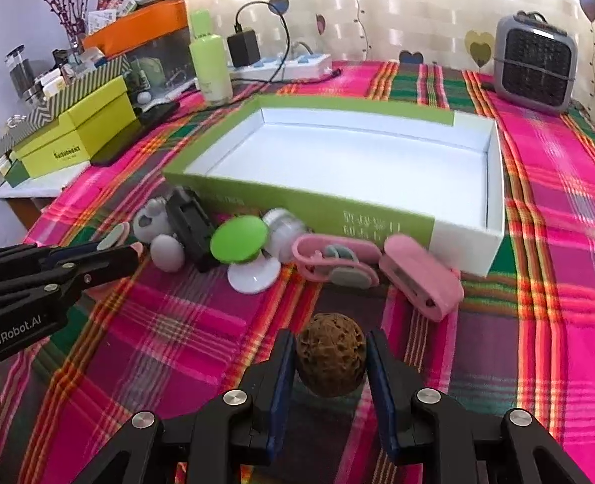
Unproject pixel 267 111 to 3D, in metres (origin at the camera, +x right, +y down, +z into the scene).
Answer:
(-0.036, -0.146, 0.322)

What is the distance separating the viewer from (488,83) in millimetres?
373

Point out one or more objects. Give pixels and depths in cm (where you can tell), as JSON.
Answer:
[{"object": "pink case", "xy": [422, 284], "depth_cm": 13.5}, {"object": "brown walnut", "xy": [330, 356], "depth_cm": 9.8}, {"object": "grey heater", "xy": [535, 61], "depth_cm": 25.5}, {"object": "empty green-and-white box", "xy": [310, 199], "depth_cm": 17.7}, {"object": "pink ring holder", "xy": [335, 259]}]

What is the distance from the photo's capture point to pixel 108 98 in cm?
42.8

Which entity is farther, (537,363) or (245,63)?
(245,63)

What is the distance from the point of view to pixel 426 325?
0.142 meters

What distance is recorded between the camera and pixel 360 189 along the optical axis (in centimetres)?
22.2

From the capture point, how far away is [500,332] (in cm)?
12.8

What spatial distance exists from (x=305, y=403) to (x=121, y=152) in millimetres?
406

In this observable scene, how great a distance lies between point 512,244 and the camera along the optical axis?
16.3 centimetres

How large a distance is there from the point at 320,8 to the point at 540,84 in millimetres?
421

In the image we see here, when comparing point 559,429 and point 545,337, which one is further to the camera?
point 545,337

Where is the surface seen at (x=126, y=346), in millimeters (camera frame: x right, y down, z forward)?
(-109, 63, 164)

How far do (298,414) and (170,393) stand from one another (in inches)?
2.78

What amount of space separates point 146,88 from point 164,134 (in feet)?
1.009

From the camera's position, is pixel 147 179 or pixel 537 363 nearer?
pixel 537 363

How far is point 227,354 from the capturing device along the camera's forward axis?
0.497ft

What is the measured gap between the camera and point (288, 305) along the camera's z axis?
0.166m
